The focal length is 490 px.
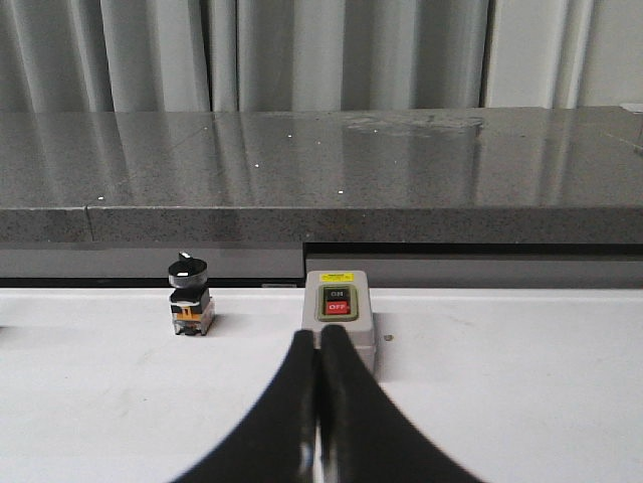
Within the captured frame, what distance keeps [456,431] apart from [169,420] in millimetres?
207

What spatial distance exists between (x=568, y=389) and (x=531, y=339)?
66 millimetres

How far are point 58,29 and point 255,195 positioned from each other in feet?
2.827

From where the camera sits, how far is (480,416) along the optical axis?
361 millimetres

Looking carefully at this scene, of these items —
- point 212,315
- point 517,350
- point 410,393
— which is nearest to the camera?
point 410,393

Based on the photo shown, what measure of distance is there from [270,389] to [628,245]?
53.7 centimetres

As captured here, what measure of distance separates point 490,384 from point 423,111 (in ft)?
2.513

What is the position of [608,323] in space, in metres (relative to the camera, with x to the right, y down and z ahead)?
(0.271, 0.087, 0.467)

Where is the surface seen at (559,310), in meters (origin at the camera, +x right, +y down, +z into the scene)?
(0.236, 0.079, 0.489)

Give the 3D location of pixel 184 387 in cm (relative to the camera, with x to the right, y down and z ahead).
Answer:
(-10.7, 12.6, 39.8)

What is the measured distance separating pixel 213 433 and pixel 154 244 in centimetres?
24.1

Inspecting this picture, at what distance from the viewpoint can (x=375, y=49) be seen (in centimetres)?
112.2

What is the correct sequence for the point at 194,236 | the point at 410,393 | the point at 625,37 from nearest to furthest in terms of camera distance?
the point at 410,393
the point at 194,236
the point at 625,37

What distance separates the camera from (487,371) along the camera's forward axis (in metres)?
0.406

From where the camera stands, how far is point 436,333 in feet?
1.501

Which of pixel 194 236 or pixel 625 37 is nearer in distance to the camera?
pixel 194 236

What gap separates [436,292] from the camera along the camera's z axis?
52.6 cm

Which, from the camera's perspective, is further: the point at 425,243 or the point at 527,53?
the point at 527,53

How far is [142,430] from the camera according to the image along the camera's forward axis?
0.358 meters

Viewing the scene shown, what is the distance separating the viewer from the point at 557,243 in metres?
0.497

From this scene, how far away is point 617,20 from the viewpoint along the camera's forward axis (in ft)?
3.301

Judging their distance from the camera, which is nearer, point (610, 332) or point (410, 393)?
point (410, 393)

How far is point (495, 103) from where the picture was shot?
3.561ft
